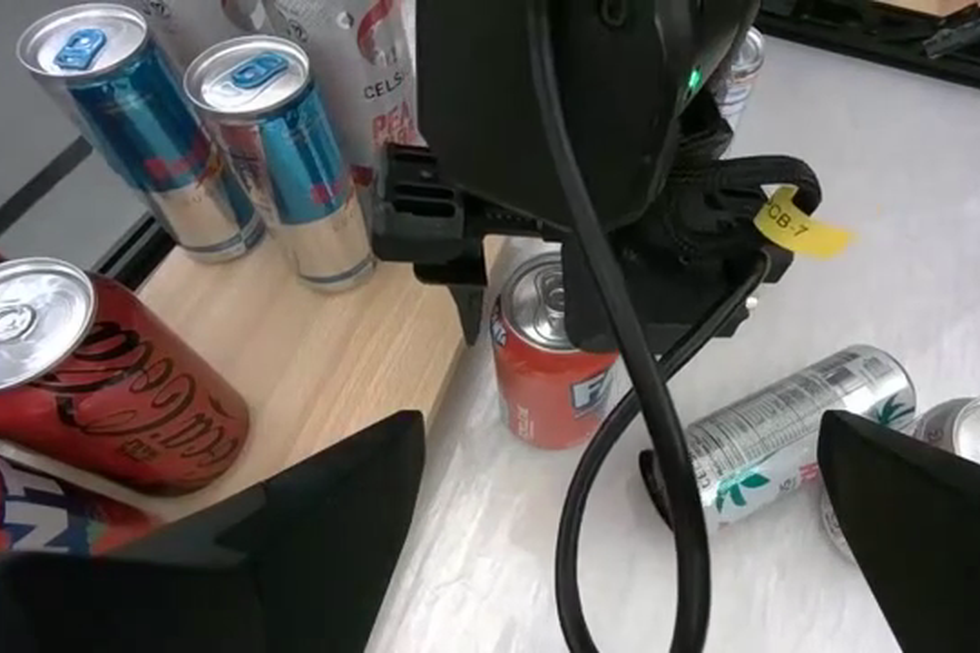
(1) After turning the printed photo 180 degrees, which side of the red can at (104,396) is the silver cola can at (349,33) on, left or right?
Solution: left
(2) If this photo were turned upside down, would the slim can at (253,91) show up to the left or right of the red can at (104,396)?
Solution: left
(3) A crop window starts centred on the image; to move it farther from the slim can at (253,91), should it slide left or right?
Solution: right
